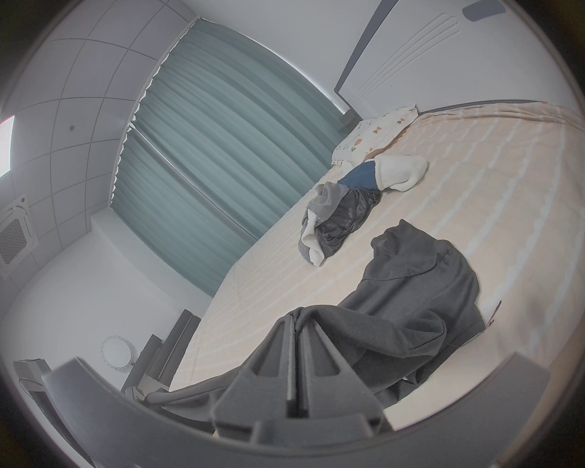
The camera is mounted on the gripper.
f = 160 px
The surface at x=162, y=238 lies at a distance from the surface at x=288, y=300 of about 2.59 meters.
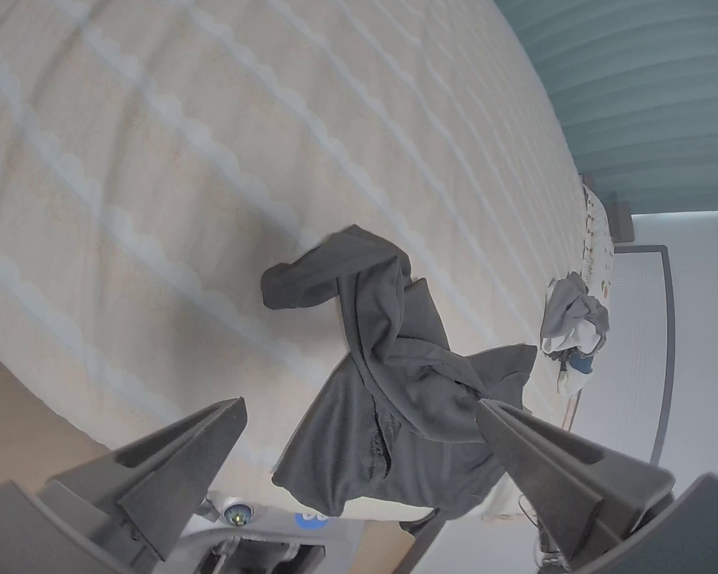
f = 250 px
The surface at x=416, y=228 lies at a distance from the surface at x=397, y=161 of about 0.07 meters.
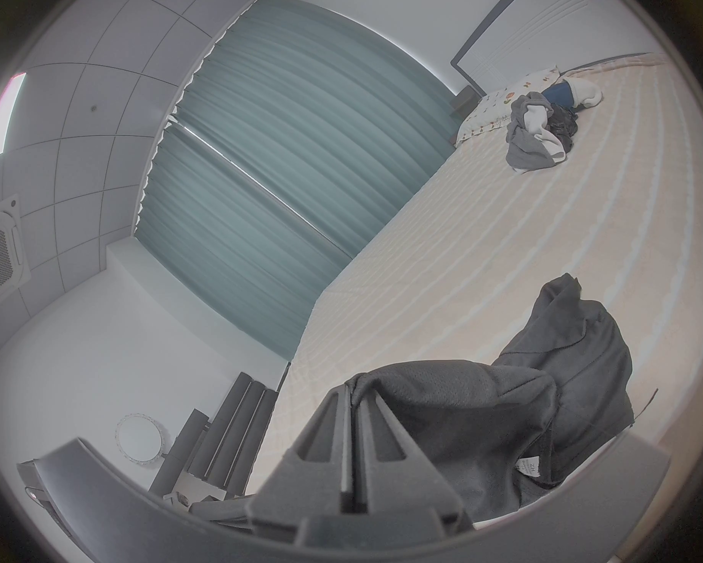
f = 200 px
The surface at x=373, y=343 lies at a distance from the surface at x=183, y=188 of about 2.37 meters.
